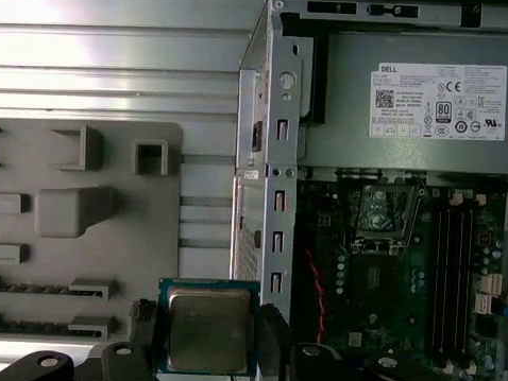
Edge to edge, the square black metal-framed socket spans 4.9 cm.
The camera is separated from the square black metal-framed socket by 37.7 cm.
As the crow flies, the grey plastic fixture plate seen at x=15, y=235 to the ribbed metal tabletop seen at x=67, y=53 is 17.9 cm.
